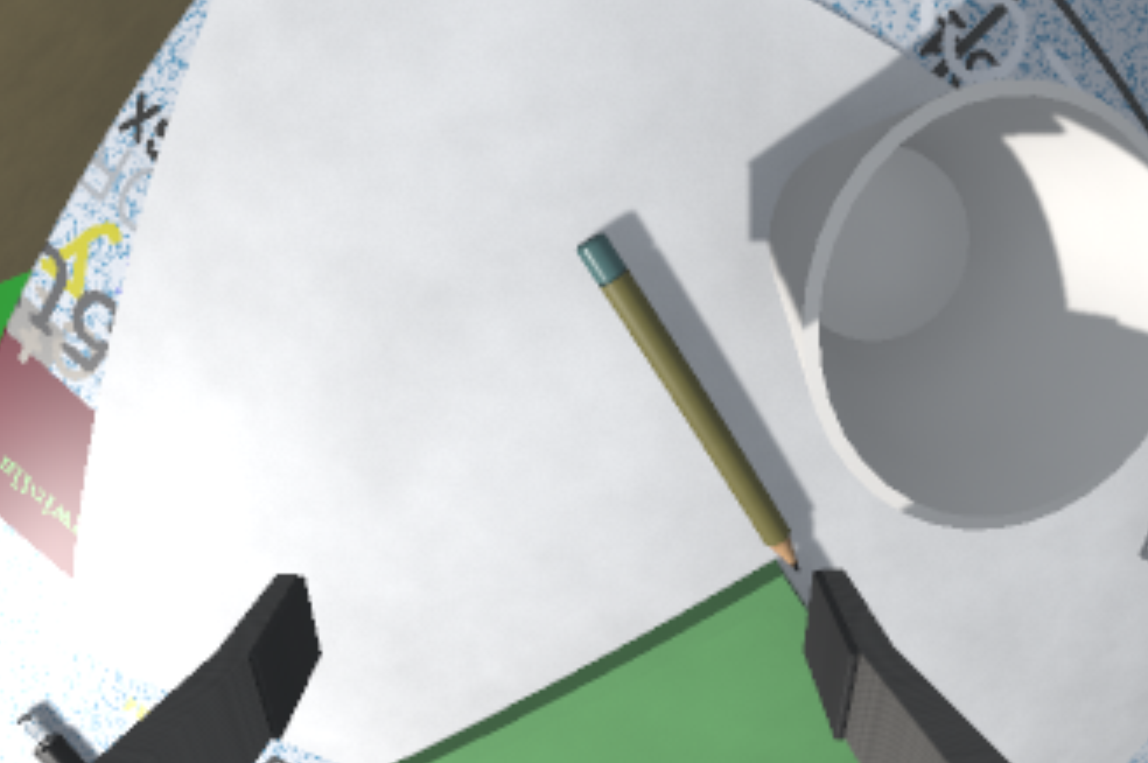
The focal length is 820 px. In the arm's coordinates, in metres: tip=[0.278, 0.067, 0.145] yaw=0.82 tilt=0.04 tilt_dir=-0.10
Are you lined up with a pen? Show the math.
Pen: pixel (687, 393)
Spot straight below the gripper: (564, 442)
Error right in the image ≈ 0.035 m
Error up in the image ≈ 0.018 m
Image right, in the arm's axes = (cos(yaw), sin(yaw)) = (cos(0.82), sin(0.82)) = (0.682, 0.731)
Image up, in the arm's axes = (-sin(yaw), cos(yaw)) = (-0.731, 0.682)
Move = error right × image right + error up × image up = 0.035 × (0.682, 0.731) + 0.018 × (-0.731, 0.682) = (0.011, 0.038) m
Target = tip + move = (0.278, 0.067) + (0.011, 0.038) = (0.289, 0.105) m
Distance to move = √(0.011² + 0.038²) = 0.040 m
Lined up (within 0.02 m)? 0.040 ≥ 0.02, so no
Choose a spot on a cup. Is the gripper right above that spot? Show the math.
Cup: pixel (988, 299)
Spot straight below the gripper: (564, 442)
Error right in the image ≈ 0.118 m
Error up in the image ≈ 0.048 m
Image right, in the arm's axes = (cos(yaw), sin(yaw)) = (cos(0.82), sin(0.82)) = (0.682, 0.731)
Image up, in the arm's axes = (-sin(yaw), cos(yaw)) = (-0.731, 0.682)
Move = error right × image right + error up × image up = 0.118 × (0.682, 0.731) + 0.048 × (-0.731, 0.682) = (0.045, 0.119) m
Target = tip + move = (0.278, 0.067) + (0.045, 0.119) = (0.323, 0.186) m
Distance to move = √(0.045² + 0.119²) = 0.127 m
Lined up (within 0.02 m)? 0.127 ≥ 0.02, so no
